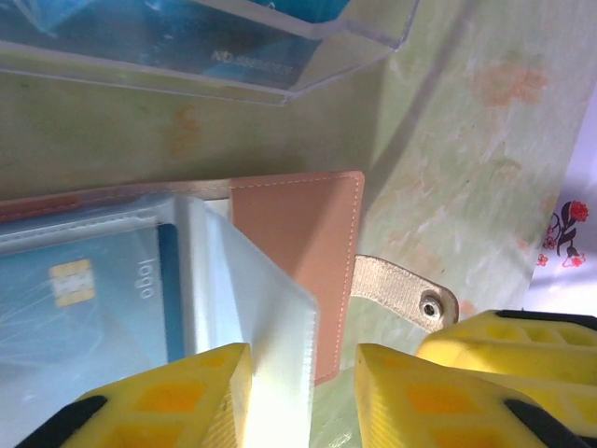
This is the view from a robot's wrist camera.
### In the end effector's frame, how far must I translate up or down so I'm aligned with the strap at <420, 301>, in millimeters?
down by 29 mm

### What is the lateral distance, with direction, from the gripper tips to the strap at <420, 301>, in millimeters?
right by 48 mm

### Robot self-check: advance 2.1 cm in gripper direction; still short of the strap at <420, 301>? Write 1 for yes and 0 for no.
1

